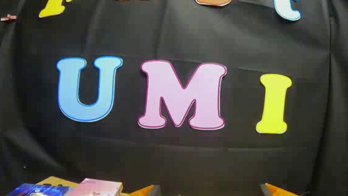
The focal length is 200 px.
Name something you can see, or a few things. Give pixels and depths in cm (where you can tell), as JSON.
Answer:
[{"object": "blue packet", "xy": [32, 189]}, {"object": "pink book", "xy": [95, 191], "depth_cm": 59.7}]

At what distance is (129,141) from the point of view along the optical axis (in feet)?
2.732

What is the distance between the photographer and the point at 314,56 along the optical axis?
81.1cm

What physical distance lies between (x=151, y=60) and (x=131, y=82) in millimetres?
138

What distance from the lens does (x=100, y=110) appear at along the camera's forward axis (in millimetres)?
843

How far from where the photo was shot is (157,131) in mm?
829

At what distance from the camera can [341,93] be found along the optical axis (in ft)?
2.413

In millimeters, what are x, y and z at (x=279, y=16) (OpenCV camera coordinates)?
(506, -478, 829)

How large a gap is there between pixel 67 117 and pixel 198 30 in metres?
0.747

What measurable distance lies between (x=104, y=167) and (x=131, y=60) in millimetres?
560

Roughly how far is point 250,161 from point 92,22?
1.050 metres

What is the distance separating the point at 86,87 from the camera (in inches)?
33.50

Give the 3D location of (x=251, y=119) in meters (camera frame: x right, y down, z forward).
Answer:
(0.329, 0.106, 0.812)

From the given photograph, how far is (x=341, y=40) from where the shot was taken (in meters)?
0.749

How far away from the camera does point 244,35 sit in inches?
32.69
